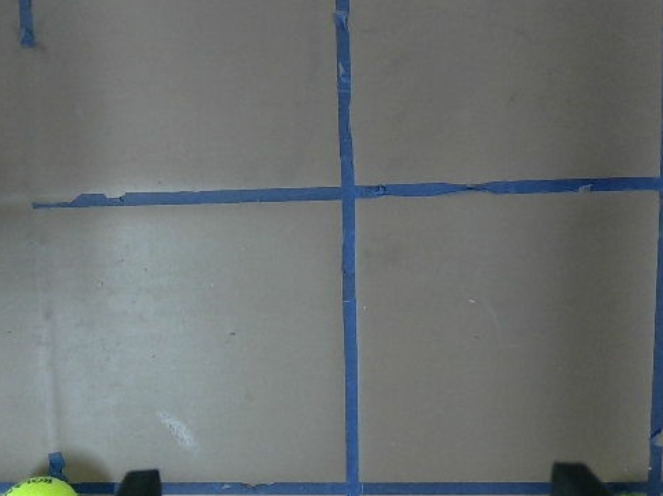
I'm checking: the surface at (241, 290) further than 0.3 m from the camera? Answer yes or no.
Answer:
Yes
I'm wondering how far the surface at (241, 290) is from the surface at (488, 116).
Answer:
Just about 0.232 m.
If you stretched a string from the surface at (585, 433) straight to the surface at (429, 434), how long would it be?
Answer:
Estimated: 0.121 m.
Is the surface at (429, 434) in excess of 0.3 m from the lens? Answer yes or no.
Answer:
Yes
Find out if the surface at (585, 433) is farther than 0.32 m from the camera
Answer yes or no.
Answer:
Yes
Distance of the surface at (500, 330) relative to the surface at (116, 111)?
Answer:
That's roughly 0.342 m.
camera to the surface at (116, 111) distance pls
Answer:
About 0.486 m from the camera.
